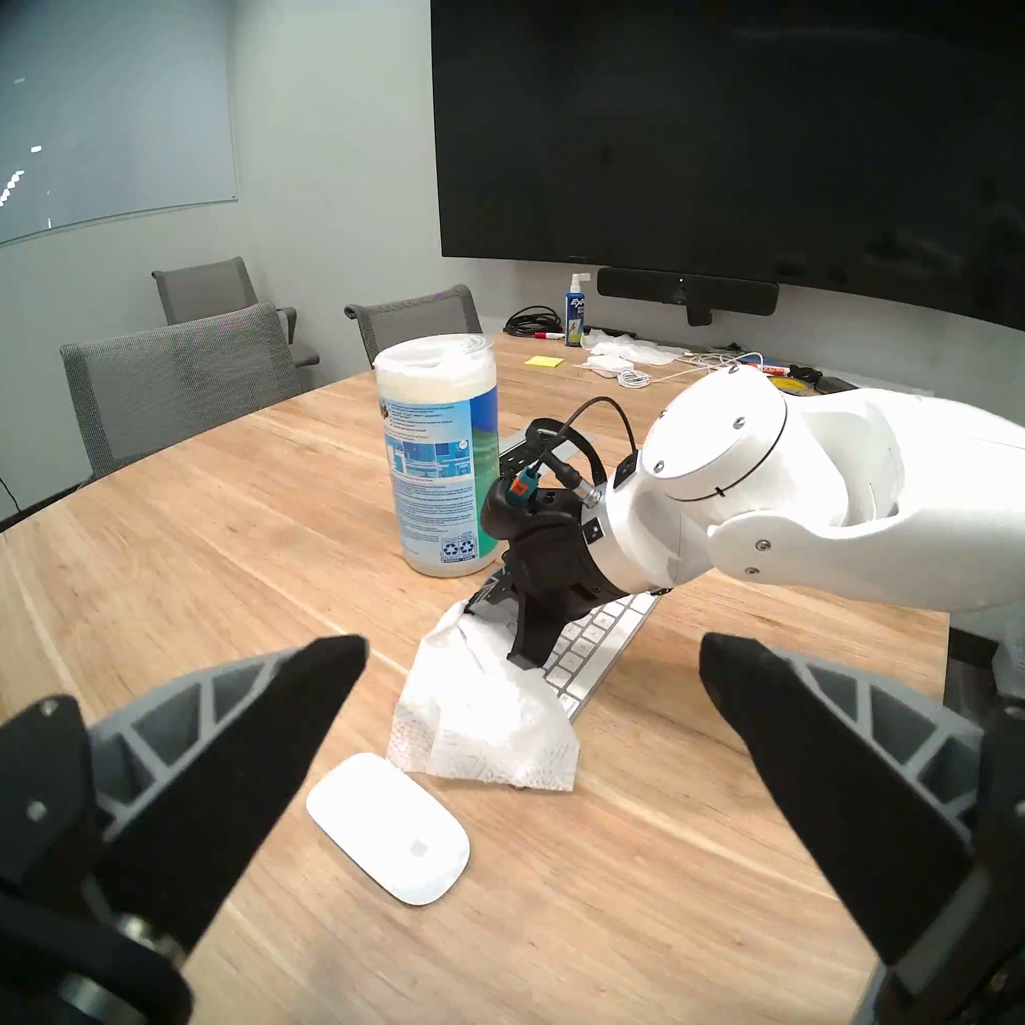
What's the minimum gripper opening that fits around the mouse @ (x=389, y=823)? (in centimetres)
5.7 cm

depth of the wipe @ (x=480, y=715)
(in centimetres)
That's 34.9 cm.

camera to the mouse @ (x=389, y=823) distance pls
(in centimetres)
Estimated at 28.1 cm.

